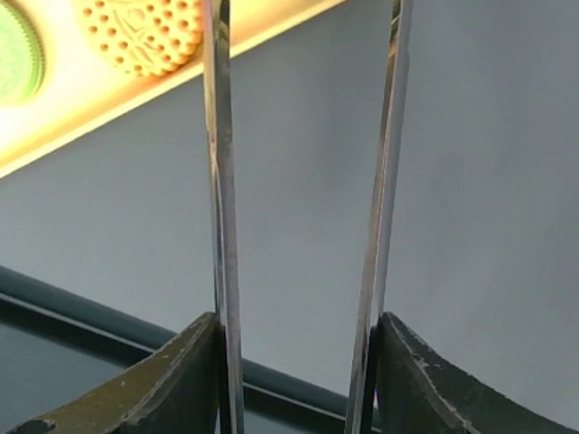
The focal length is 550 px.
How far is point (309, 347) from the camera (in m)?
0.277
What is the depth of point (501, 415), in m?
0.081
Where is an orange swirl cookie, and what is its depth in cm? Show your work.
Position in the image: (137, 0)
Opposite edges: (74, 8), (199, 0)
Size in pixels = √((199 - 74)² + (8 - 0)²) = 125 px
Actual size ≈ 4.6 cm
Distance = focal length · actual size / size in pixels = 550 · 4.6 / 125 = 20.2 cm
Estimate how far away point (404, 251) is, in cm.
24.4
